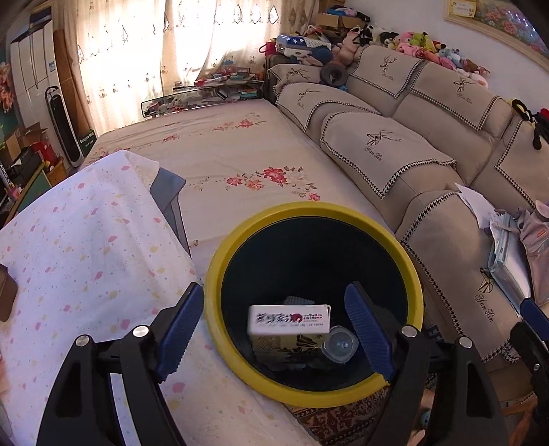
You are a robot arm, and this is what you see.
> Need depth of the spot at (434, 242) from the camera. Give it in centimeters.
It's 62.0 centimeters away.
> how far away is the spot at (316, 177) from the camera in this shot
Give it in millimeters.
Close to 1129 millimeters.
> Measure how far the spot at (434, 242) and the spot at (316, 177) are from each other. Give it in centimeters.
It comes to 68.0 centimeters.
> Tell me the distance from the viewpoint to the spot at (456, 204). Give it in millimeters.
Roughly 619 millimeters.
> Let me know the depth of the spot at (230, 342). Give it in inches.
Roughly 6.6 inches.
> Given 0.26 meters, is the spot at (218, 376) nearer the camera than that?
yes
